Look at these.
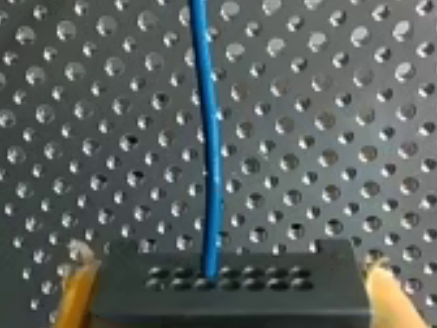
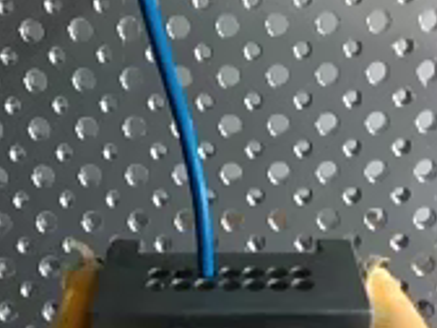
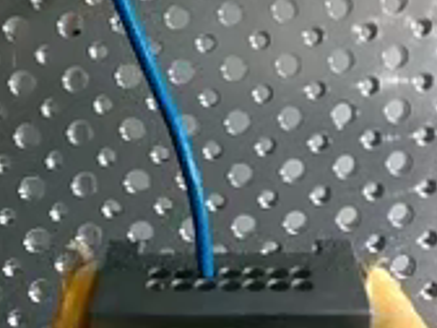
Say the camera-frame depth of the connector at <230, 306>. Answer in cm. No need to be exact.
11 cm
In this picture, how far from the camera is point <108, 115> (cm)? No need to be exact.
30 cm
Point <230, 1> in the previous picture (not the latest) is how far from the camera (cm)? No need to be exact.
31 cm
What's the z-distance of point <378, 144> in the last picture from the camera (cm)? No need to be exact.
30 cm
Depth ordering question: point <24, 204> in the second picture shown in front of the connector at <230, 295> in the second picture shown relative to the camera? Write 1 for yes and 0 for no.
0
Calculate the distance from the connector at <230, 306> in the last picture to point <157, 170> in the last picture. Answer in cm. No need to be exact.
19 cm
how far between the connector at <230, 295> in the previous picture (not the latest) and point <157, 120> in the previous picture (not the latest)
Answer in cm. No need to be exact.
21 cm
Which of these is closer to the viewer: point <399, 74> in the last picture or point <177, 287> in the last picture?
point <177, 287> in the last picture
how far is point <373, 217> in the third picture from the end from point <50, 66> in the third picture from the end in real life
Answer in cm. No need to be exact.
18 cm
